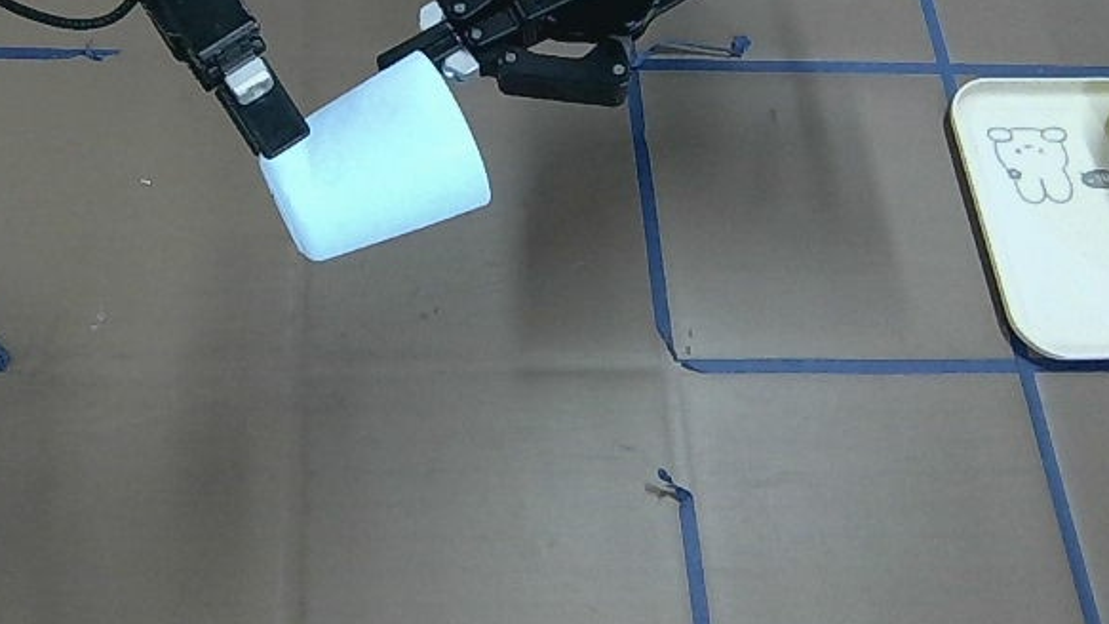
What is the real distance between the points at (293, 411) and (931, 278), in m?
0.441
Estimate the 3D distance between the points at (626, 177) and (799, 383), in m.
0.182
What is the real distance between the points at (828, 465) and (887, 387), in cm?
7.1
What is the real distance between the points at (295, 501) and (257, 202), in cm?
20.9
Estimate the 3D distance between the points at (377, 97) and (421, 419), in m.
0.328
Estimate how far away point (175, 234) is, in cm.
89.7
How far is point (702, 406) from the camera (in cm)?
85.2
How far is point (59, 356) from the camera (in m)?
0.849
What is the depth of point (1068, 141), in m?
0.961
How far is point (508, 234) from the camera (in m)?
0.904
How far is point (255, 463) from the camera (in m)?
0.823
